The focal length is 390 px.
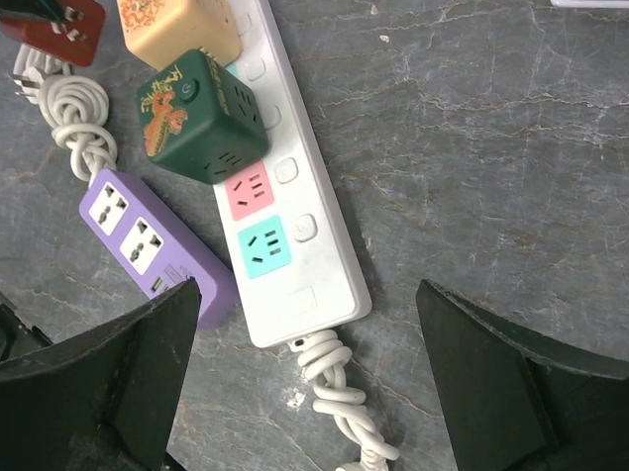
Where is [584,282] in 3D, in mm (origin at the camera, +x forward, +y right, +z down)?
(203, 143, 25)

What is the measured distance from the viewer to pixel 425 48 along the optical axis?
10.09 inches

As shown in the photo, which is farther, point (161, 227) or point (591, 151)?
point (161, 227)

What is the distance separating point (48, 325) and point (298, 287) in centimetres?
30.1

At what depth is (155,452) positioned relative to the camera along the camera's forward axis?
0.108 metres

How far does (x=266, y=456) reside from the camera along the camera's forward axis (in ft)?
0.871

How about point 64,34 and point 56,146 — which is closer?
point 64,34

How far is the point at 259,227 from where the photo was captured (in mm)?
257

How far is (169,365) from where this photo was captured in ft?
0.391

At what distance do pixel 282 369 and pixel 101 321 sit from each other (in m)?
0.192

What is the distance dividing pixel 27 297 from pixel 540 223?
0.475m

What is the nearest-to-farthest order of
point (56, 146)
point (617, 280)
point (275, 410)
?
point (617, 280)
point (275, 410)
point (56, 146)

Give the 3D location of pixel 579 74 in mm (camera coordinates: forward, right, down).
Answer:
(217, 150, -91)

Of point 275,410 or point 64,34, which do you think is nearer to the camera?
point 275,410

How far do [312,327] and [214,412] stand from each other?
4.77 inches

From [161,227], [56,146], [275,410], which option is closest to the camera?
[275,410]

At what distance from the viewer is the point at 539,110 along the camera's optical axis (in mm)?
223

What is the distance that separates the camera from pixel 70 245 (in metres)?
0.384

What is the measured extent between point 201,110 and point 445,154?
14.8 centimetres

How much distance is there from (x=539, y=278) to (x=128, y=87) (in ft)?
1.277

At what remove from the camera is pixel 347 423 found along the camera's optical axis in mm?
227

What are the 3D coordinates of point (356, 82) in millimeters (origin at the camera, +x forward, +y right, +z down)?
(275, 30, -109)

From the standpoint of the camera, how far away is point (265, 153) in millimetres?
257
